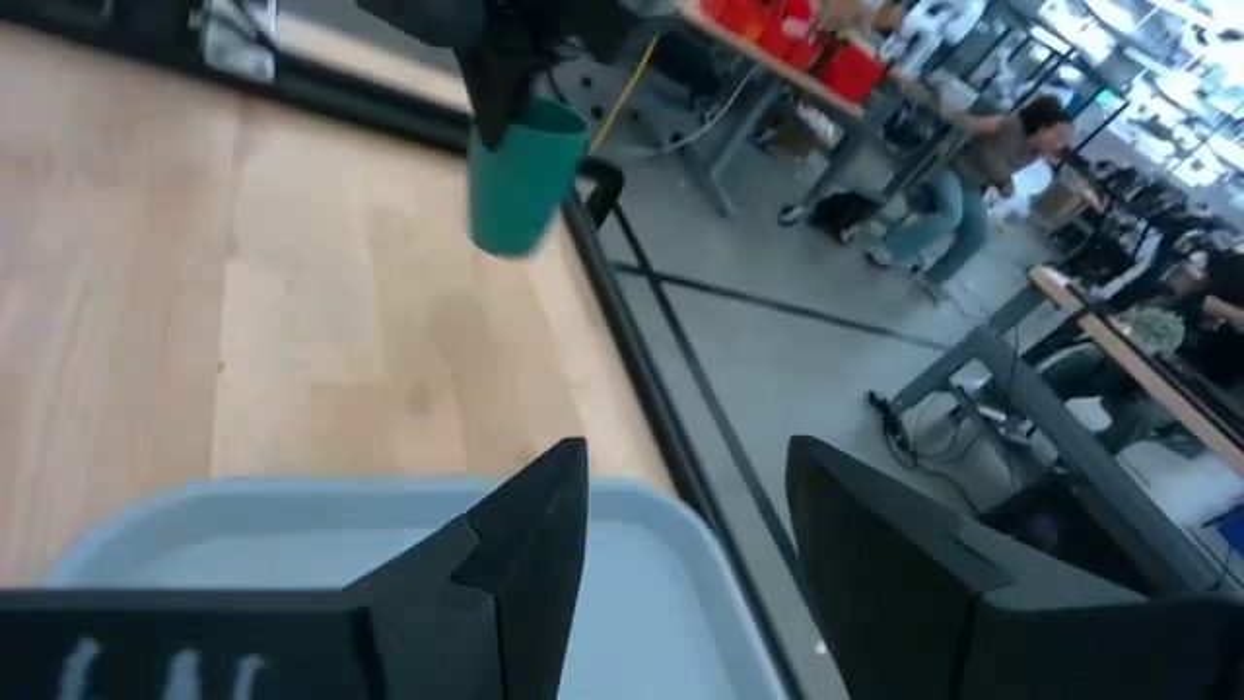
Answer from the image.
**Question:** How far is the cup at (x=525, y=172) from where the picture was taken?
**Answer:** 0.408 m, roughly.

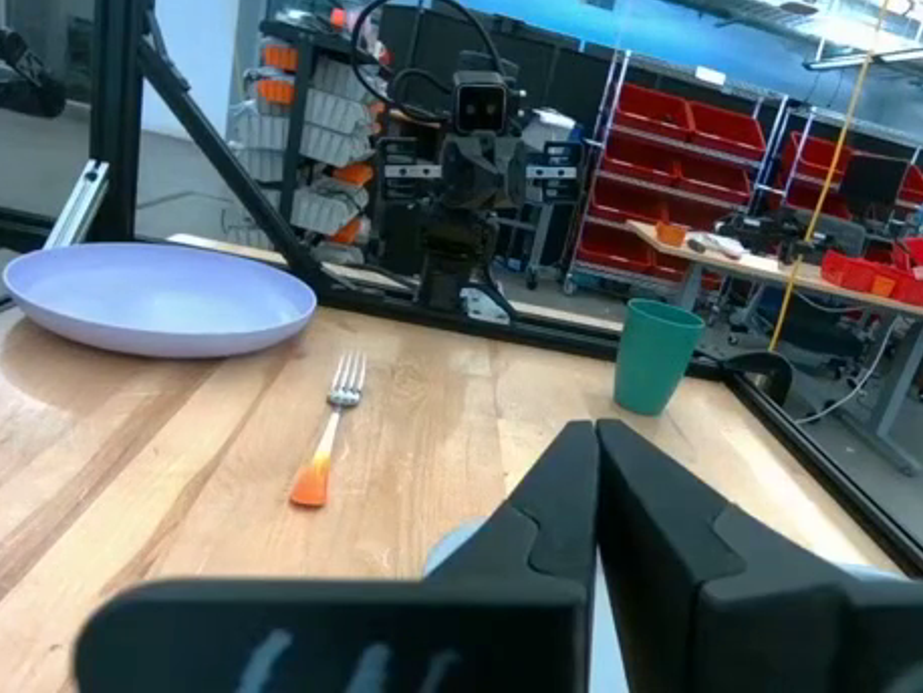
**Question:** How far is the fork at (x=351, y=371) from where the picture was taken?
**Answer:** 0.578 m, roughly.

